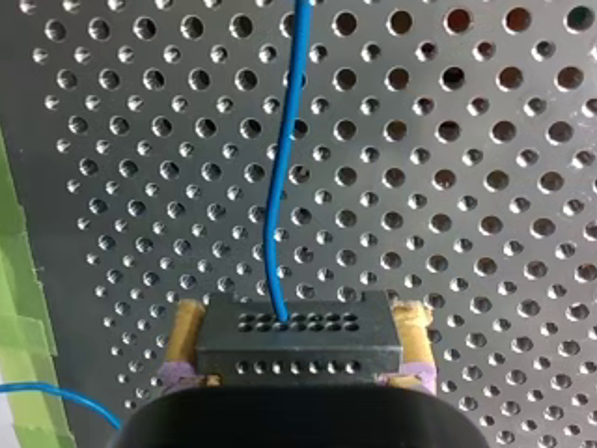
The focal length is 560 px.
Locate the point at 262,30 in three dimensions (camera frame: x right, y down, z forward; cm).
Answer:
(-1.4, -7.4, 21.8)

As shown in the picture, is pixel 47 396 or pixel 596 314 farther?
pixel 47 396

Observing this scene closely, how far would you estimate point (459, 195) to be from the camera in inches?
9.15

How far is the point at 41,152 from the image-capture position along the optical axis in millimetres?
264

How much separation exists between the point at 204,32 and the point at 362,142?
0.076 m

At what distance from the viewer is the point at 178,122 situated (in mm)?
242

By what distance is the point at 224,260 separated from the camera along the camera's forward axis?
271mm

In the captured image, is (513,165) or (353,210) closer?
(513,165)

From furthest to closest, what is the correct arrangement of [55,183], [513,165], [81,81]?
[55,183] > [81,81] > [513,165]

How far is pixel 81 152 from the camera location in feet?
0.851

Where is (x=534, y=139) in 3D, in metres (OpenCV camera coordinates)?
(0.090, -0.032, 0.217)

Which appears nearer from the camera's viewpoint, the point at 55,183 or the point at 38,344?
the point at 55,183

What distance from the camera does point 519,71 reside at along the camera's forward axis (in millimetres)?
209

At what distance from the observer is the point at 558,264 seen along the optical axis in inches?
9.36

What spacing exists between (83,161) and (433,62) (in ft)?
0.530

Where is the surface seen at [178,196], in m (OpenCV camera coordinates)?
(-0.056, -0.013, 0.260)

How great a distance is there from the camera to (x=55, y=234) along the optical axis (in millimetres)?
285

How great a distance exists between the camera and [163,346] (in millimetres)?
305

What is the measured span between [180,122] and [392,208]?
0.098 meters

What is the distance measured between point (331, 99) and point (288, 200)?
4.9 cm

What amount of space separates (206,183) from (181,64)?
52 millimetres

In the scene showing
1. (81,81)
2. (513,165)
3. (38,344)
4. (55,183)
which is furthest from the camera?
(38,344)

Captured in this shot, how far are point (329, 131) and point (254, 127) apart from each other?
3.4 cm
